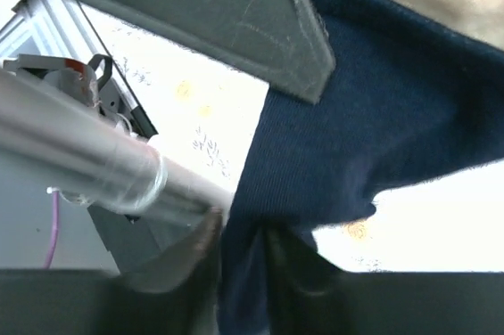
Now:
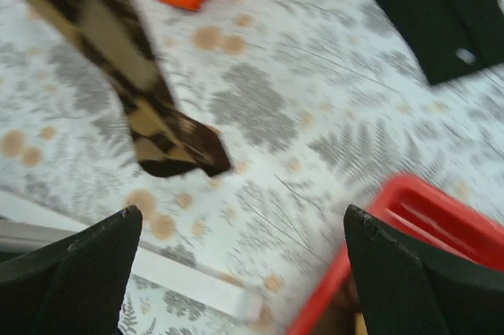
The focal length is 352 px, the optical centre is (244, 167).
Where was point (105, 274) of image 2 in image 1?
on the gripper
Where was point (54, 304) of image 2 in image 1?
on the gripper
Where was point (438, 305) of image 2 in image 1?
on the gripper
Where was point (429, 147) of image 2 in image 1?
out of view
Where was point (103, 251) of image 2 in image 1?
on the gripper
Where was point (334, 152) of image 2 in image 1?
out of view
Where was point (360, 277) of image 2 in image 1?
on the gripper
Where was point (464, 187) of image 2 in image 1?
out of view
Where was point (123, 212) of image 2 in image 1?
on the gripper
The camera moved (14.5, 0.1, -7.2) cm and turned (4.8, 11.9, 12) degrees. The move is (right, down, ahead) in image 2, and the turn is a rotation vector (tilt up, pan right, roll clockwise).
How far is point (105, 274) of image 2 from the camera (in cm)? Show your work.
In image 1: it moves with the camera, so can't triangulate
Depth ≈ 11.0 cm
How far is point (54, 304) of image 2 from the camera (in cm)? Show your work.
In image 1: it moves with the camera, so can't triangulate
Depth ≈ 8.2 cm
